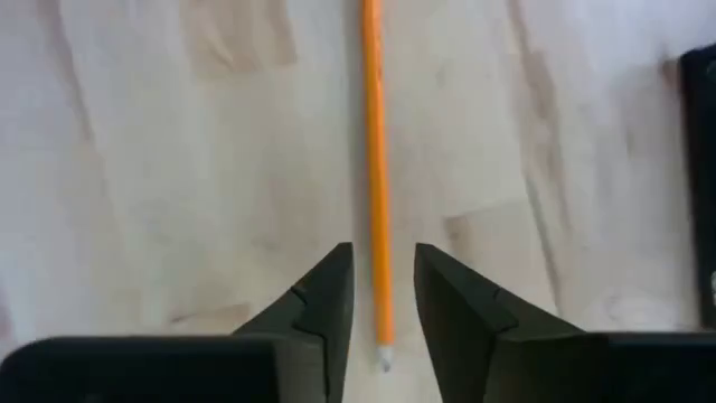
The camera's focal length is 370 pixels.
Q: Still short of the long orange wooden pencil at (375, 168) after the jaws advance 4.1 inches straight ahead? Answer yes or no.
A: No.
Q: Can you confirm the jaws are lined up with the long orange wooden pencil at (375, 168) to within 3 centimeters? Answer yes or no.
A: Yes.
